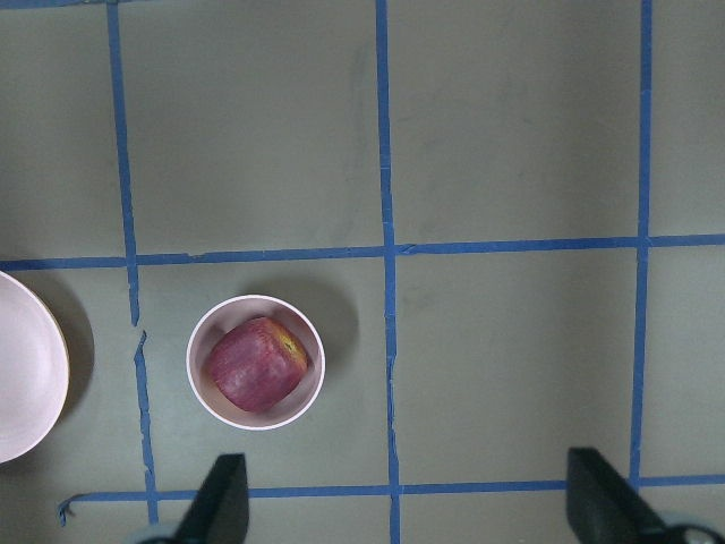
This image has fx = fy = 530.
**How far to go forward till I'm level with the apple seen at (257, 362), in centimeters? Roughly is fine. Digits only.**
29

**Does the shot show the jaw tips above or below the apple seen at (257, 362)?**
below

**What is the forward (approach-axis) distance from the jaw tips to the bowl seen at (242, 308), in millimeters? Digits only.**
325

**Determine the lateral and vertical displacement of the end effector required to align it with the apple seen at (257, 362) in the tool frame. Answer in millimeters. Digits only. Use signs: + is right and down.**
(-108, 50)

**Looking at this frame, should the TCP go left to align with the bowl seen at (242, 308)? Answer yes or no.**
yes

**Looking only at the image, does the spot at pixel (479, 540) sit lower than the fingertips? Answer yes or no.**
yes

